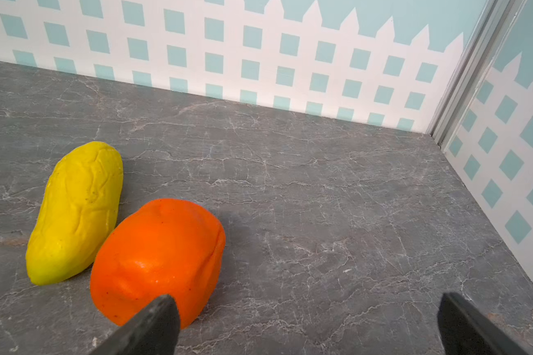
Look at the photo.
Suppose the picture is shown in a mirror. Does the yellow oblong plastic mango then appear on the left? no
Starting at the yellow oblong plastic mango in the picture, which horizontal direction leads toward the small orange at pixel (160, 255), left or right? right
